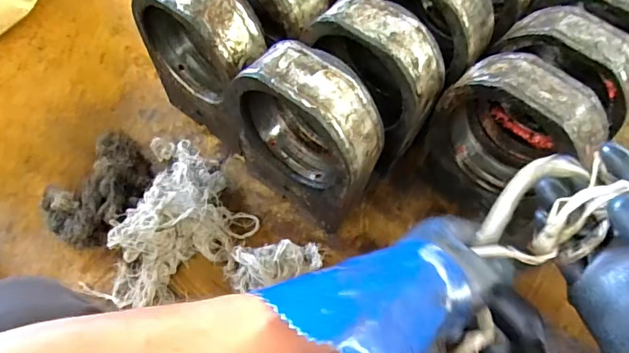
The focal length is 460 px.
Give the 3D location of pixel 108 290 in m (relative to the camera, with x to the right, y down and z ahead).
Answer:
(-0.341, 0.189, 0.763)

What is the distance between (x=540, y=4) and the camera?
81.3cm

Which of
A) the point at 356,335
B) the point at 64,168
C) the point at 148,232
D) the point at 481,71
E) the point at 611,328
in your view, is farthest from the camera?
the point at 64,168

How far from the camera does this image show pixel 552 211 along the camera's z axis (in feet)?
1.109

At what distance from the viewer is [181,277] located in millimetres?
782

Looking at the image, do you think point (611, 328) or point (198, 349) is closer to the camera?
point (198, 349)

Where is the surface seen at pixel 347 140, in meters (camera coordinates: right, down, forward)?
(0.042, -0.046, 0.599)

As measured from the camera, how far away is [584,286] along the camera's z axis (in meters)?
0.324

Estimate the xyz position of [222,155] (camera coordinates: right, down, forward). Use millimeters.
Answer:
(-182, -42, 913)

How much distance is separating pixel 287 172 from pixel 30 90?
0.608 metres

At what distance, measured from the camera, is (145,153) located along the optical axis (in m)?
0.906

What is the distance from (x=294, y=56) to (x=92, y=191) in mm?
442

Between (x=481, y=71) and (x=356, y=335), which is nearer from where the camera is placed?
(x=356, y=335)

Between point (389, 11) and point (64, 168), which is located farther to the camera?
point (64, 168)

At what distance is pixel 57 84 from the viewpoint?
97.0cm

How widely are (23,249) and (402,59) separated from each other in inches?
27.88

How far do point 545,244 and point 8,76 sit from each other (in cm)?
106.8

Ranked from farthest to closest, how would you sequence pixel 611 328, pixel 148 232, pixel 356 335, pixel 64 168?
pixel 64 168 → pixel 148 232 → pixel 611 328 → pixel 356 335

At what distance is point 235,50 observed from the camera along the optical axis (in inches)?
27.14

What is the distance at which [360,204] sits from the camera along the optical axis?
854 mm

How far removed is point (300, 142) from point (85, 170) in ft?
1.417

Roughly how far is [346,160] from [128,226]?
0.388 metres

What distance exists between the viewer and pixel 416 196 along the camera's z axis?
879mm
